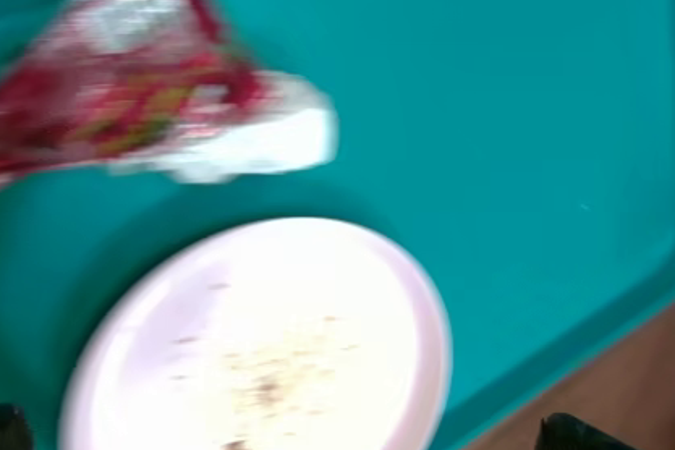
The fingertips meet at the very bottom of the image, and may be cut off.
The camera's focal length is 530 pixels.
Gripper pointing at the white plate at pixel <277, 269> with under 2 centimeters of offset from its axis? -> nope
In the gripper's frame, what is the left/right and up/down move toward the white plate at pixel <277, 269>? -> left by 0.3 centimeters and down by 4.0 centimeters
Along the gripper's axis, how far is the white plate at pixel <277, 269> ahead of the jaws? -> about 13.5 centimeters
